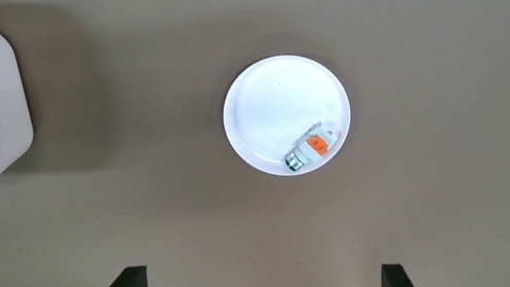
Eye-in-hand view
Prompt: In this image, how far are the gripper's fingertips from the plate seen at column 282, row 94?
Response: 43.1 cm

